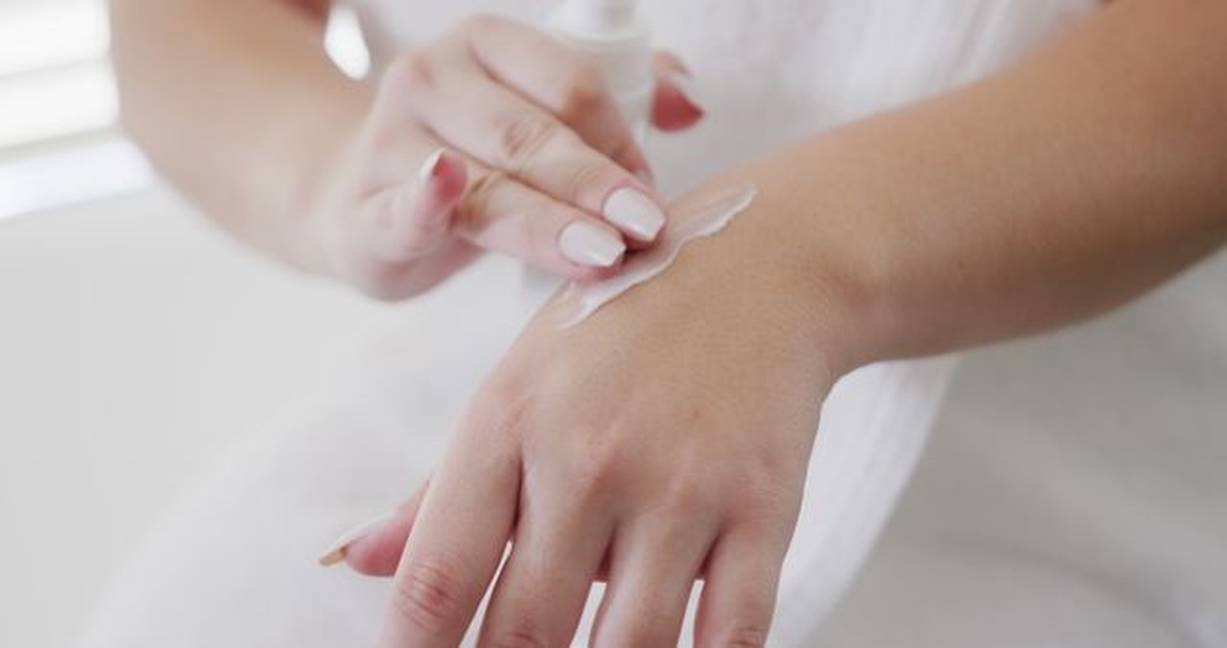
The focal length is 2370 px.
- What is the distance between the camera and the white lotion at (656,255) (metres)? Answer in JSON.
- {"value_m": 0.578}
